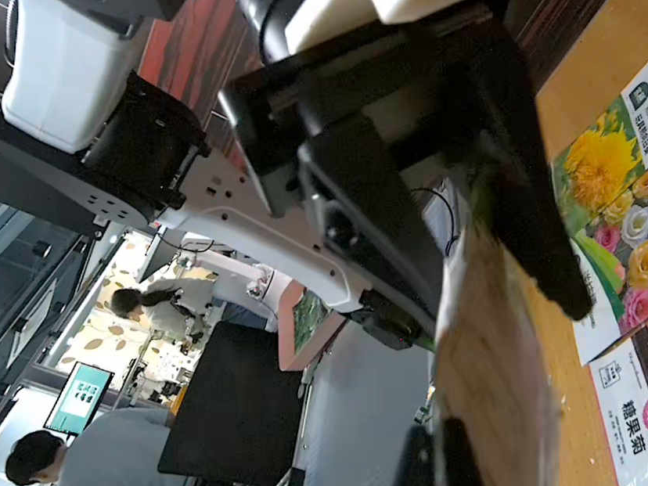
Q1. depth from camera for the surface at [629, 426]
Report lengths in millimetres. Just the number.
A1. 349

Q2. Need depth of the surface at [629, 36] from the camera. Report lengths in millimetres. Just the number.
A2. 494

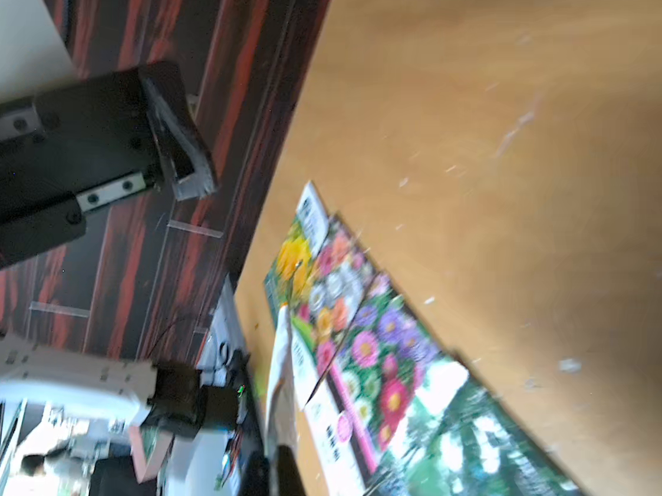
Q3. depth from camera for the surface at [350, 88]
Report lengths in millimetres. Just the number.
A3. 502

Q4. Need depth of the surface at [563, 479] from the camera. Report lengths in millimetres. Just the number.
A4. 216

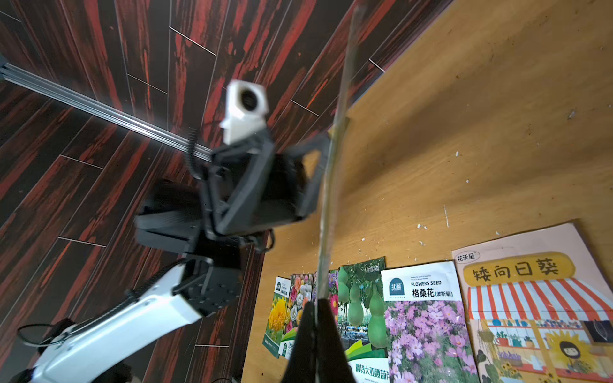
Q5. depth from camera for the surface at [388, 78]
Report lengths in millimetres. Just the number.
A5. 519

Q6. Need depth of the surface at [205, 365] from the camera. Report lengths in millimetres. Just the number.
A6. 713

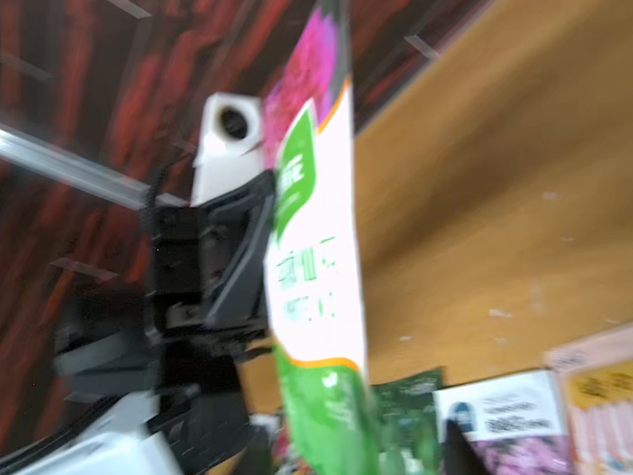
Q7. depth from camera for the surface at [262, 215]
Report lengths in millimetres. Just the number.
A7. 180

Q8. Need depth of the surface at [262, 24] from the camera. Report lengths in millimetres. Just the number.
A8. 582

